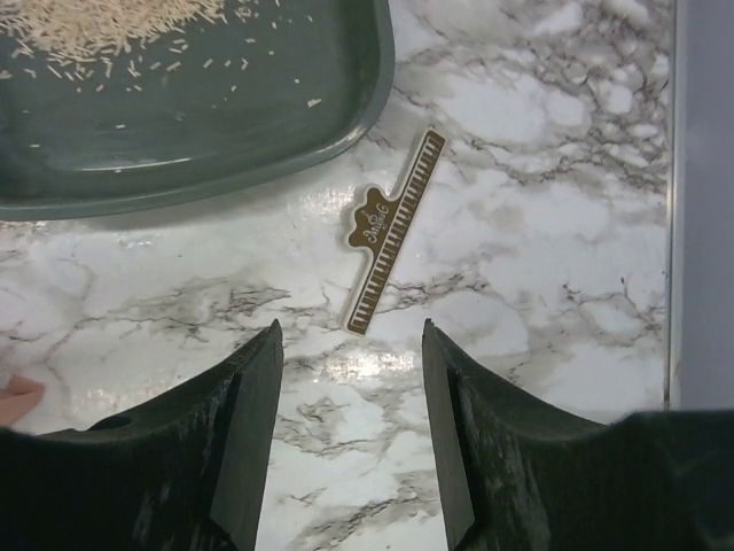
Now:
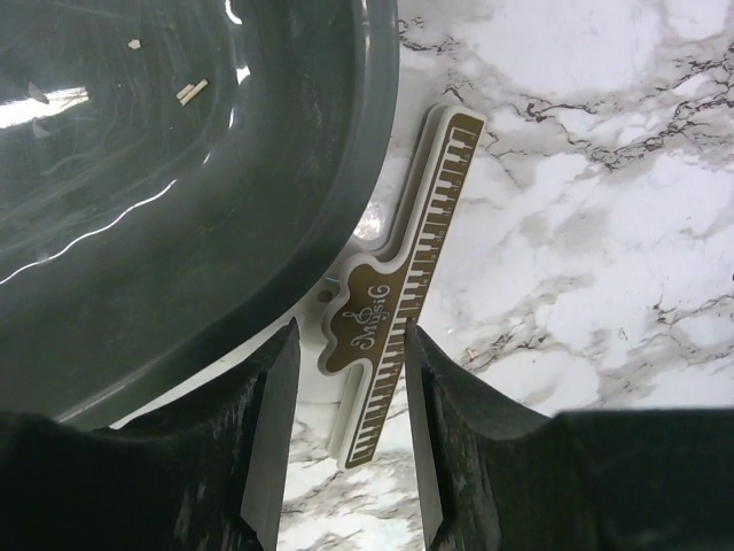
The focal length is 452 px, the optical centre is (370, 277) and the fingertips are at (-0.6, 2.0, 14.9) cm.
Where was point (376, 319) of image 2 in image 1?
[379, 226]
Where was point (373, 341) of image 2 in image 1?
[375, 239]
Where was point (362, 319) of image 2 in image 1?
[371, 221]
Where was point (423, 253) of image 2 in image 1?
[409, 198]
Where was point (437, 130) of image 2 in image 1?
[420, 137]
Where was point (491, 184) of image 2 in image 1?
[450, 176]
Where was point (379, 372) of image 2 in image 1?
[376, 264]
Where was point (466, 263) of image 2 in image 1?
[434, 219]
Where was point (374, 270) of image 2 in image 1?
[381, 194]
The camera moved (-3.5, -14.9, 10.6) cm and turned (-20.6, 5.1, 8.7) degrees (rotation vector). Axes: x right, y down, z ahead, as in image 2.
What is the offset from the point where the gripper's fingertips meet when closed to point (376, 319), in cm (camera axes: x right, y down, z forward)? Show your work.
Match in image 1: (379, 226)
Lens distortion: small
Corrected for the turn = (379, 226) rotated by (20.6, -5.1, -8.7) degrees = (315, 49)
Parallax in y = 49 − 319 = -270 px
Pixels from centre = 49 − 277 = -228 px
Depth = (focal length × move down − pixels from centre × move ahead) ÷ parallax = (452 × (-14.9) − (-228) × 10.6) ÷ (-270) = (-6734.8 − (-2416.8)) ÷ (-270) = -4318 ÷ (-270) = 16.0 cm
Right of the camera = (x − centre x) × depth ÷ focal length = (376 − 370) × 16.0 ÷ 452 = 0.2 cm
Down from the camera = (y − centre y) × depth ÷ focal length = (319 − 277) × 16.0 ÷ 452 = 1.5 cm
Offset = (right, down, depth) − fingertips = (0.2, 1.5, 16.0) − (-0.6, 2.0, 14.9) = (0.8, -0.5, 1.1) cm
If I closed now, would that point be between the fingertips? maybe
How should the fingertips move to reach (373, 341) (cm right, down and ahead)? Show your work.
Match in image 1: (375, 239)
Lens distortion: small
Corrected for the turn = (375, 239) rotated by (20.6, -5.1, -8.7) degrees = (313, 65)
Parallax in y = 65 − 341 = -276 px
Pixels from centre = 65 − 277 = -212 px
Depth = (focal length × move down − pixels from centre × move ahead) ÷ parallax = (452 × (-14.9) − (-212) × 10.6) ÷ (-276) = (-6734.8 − (-2247.2)) ÷ (-276) = -4487.6 ÷ (-276) = 16.3 cm
Right of the camera = (x − centre x) × depth ÷ focal length = (373 − 370) × 16.3 ÷ 452 = 0.1 cm
Down from the camera = (y − centre y) × depth ÷ focal length = (341 − 277) × 16.3 ÷ 452 = 2.3 cm
Offset = (right, down, depth) − fingertips = (0.1, 2.3, 16.3) − (-0.6, 2.0, 14.9) = (0.7, 0.3, 1.4) cm
If I closed now, would that point be between the fingertips? maybe
